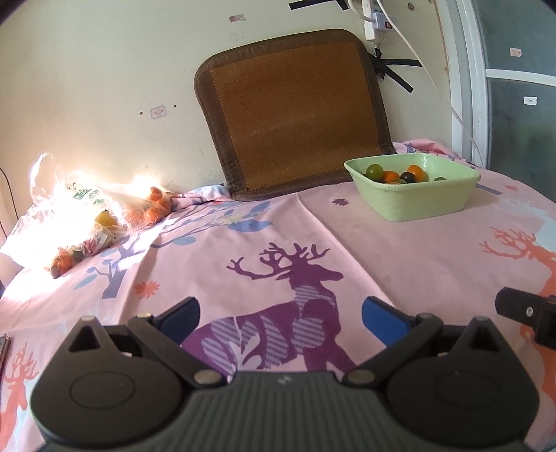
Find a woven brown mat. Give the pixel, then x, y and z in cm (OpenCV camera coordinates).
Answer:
(295, 115), at (2.3, -25.5, 49.1)

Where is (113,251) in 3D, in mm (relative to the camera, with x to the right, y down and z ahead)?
(-287, 20, 367)

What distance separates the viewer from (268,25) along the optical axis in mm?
402

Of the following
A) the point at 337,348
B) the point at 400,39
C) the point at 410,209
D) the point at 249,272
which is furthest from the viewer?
the point at 400,39

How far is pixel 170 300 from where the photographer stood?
23.7cm

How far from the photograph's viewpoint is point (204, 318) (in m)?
0.209

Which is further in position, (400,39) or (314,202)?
(400,39)

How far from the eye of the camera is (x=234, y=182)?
0.531 m

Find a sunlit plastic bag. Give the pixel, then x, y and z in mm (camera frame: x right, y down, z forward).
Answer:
[70, 222], at (-414, -32, 372)

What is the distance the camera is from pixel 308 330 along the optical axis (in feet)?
0.604

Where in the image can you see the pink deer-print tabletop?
[399, 250]

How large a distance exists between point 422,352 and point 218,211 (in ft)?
1.369

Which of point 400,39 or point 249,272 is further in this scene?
point 400,39

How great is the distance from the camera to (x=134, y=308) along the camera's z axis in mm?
229

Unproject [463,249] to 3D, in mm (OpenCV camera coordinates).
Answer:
(191, 11, 229)

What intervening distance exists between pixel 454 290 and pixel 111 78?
674 mm

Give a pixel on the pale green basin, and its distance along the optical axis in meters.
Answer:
(417, 205), 0.281 meters

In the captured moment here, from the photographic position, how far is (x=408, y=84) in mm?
510

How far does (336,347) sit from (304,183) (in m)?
0.365

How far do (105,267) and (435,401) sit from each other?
40.7cm

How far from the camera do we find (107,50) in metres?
0.344
